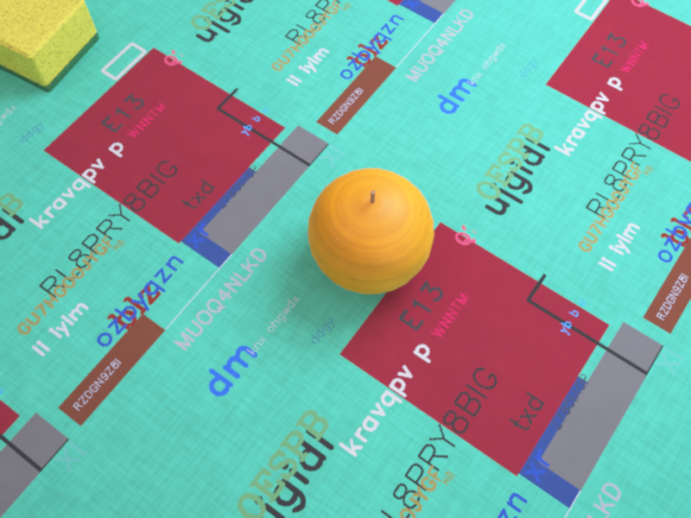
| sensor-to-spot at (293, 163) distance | 52.0 centimeters |
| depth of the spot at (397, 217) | 42.7 centimeters |
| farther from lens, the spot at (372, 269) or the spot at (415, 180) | The spot at (415, 180) |
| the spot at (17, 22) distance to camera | 52.4 centimeters |
